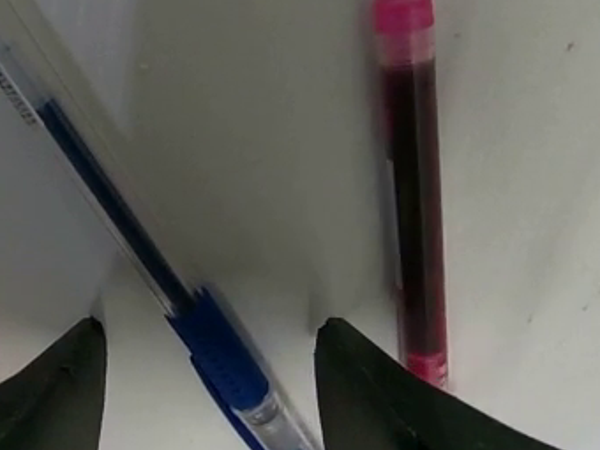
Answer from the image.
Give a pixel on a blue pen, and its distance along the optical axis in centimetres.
[87, 157], 12.8 centimeters
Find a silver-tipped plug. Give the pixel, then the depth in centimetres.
not in the image
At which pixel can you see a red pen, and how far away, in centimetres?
[413, 175], 13.1 centimeters
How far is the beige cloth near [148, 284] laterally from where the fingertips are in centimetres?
not in frame
